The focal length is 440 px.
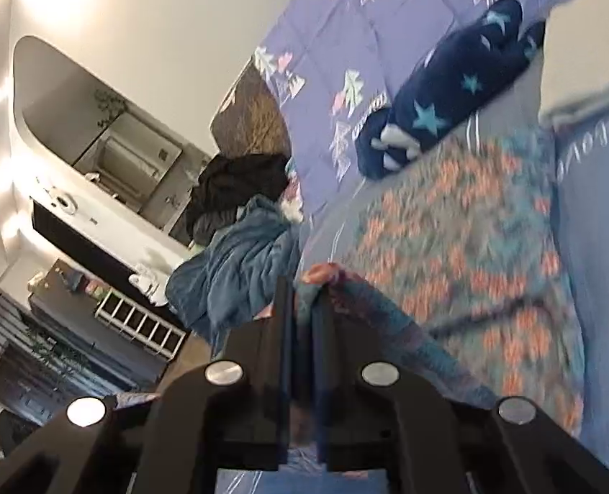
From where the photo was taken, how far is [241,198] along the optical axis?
59.80 inches

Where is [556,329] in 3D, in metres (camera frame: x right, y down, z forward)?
(0.154, 0.057, 0.240)

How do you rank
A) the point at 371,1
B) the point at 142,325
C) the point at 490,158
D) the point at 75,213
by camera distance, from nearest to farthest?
the point at 490,158, the point at 371,1, the point at 75,213, the point at 142,325

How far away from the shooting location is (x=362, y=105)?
3.614 ft

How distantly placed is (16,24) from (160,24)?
109.4 cm

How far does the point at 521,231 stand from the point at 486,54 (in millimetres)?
282

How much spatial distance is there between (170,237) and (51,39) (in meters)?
1.749

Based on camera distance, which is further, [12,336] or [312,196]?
[12,336]

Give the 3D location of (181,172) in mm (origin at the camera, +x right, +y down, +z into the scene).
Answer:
(-1209, -705, 4178)

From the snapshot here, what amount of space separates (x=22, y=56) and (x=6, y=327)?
3757mm

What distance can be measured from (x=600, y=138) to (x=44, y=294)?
202.44 inches

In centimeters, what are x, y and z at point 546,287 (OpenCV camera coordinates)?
(15.8, 3.2, 26.2)

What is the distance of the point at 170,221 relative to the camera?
3.755 metres

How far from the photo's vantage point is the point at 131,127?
4.120 metres

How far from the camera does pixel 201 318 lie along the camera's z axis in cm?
145.8

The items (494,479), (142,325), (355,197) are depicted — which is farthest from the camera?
(142,325)

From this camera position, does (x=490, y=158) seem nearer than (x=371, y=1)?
Yes

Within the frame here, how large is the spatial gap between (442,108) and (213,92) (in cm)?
153.6

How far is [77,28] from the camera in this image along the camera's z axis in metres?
1.816

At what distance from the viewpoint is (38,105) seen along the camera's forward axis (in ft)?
9.649

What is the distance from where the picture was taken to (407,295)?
1.353 ft

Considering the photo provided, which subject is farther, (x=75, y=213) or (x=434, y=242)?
(x=75, y=213)

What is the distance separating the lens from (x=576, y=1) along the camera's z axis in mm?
386
